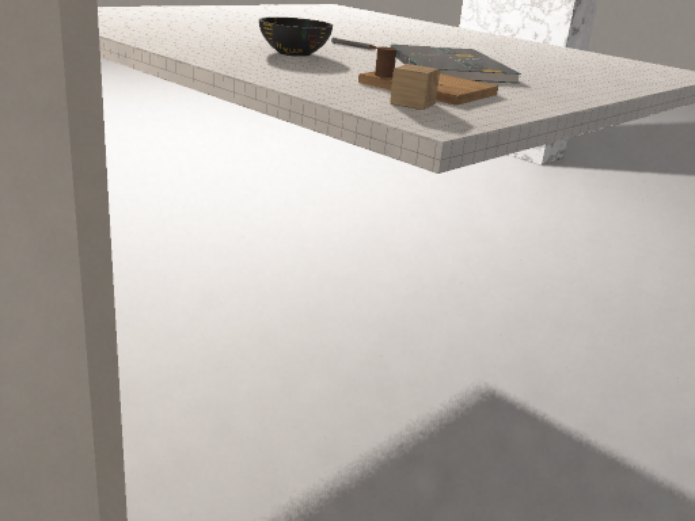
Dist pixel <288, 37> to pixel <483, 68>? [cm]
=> Roughly 26.2cm
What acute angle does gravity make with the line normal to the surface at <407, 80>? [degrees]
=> Roughly 90°
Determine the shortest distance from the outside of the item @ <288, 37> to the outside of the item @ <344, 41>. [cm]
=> Roughly 9.2cm
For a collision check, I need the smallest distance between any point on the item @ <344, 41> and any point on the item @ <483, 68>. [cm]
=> Roughly 1.4cm
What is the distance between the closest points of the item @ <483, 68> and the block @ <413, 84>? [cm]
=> Roughly 13.8cm
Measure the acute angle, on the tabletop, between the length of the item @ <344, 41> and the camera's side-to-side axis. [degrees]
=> Roughly 33°
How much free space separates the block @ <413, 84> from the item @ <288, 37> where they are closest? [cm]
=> Roughly 22.5cm
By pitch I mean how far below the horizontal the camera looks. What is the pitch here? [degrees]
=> Roughly 25°
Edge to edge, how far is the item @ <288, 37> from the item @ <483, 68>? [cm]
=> Roughly 10.3cm
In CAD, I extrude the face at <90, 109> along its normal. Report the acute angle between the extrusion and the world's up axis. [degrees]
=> Roughly 90°
